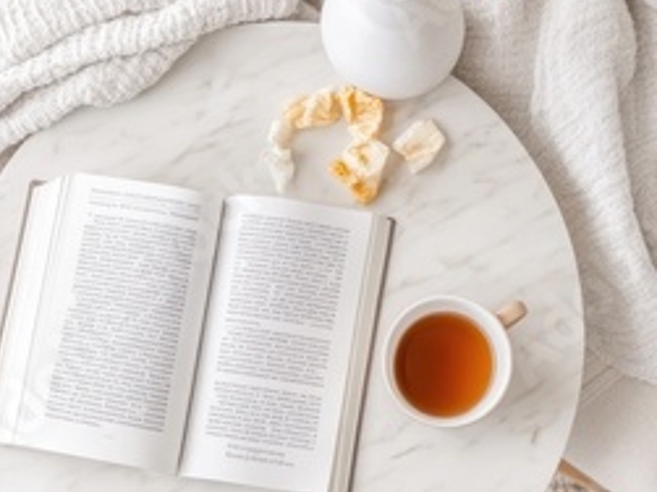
The camera sees the open book at a depth of 1.53 meters.
Between the white teacup at (451, 359) and the white ceramic vase at (391, 32), the distance is 0.23 meters.
In this image, the depth of the book page at (278, 344) is roughly 1.53 meters.
